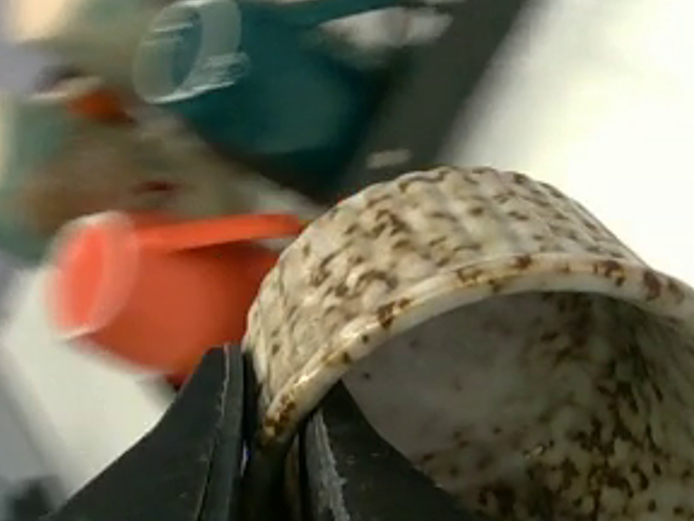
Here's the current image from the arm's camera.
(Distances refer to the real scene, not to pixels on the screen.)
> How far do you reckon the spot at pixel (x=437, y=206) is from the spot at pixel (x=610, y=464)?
5.8 cm
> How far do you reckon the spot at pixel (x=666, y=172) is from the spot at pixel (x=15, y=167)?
28.3 cm
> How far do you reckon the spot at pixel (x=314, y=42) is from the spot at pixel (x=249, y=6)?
3.2 cm
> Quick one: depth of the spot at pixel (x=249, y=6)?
37.4 cm
